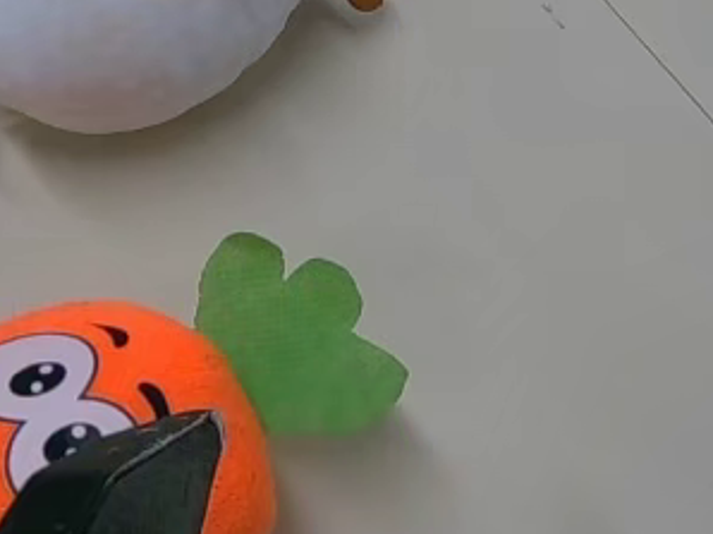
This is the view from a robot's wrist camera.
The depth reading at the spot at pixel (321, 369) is 21cm.
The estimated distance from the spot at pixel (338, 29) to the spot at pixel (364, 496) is 16cm.
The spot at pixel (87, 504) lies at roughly 7cm from the camera.
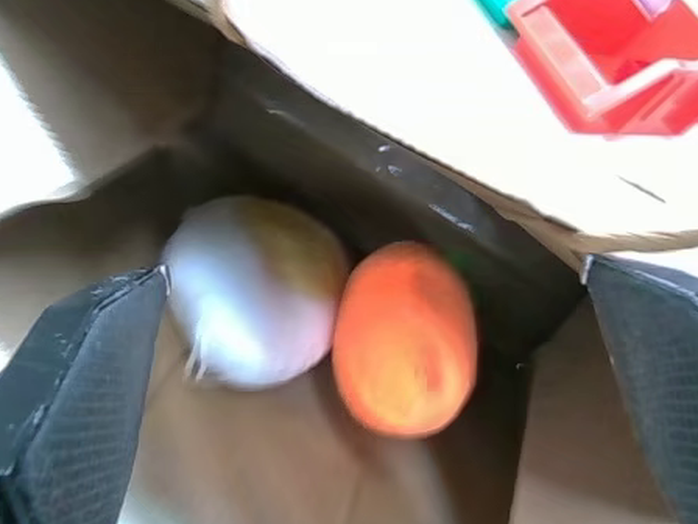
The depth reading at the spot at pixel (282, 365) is 21cm.
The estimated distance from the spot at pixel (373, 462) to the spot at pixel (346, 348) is 4cm.
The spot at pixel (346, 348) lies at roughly 21cm from the camera.
